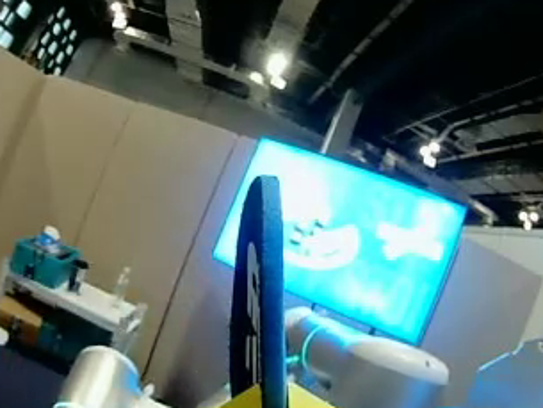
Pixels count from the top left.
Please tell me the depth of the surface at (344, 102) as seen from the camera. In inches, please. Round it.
around 271 in

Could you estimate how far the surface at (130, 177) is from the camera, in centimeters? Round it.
around 234 cm

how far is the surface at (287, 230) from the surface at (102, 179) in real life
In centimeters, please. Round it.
around 137 cm

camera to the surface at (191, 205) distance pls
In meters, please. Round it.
around 2.31 m

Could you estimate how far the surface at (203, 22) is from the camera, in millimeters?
around 6421 mm

